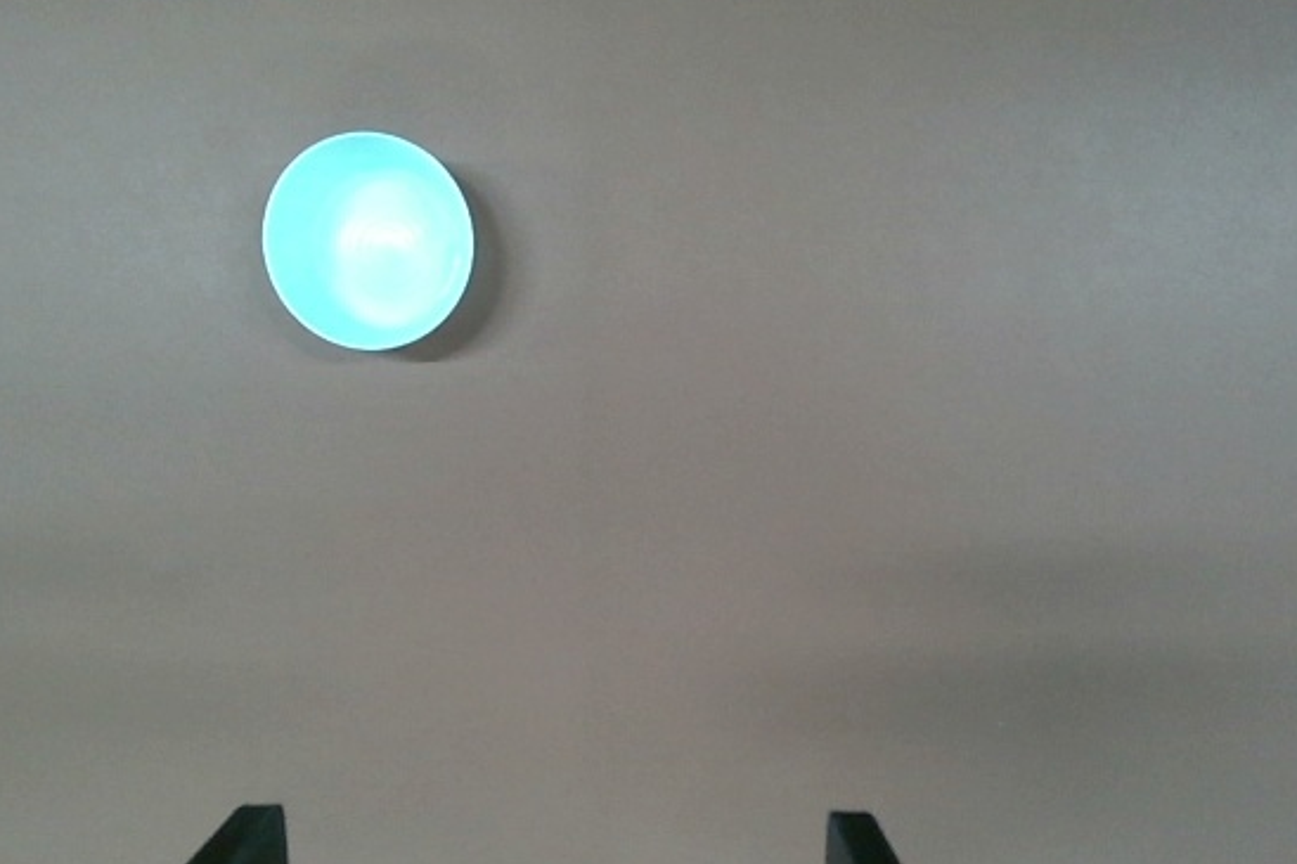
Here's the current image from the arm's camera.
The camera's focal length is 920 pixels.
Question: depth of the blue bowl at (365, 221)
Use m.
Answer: 0.548

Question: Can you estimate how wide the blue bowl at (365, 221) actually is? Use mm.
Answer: 119

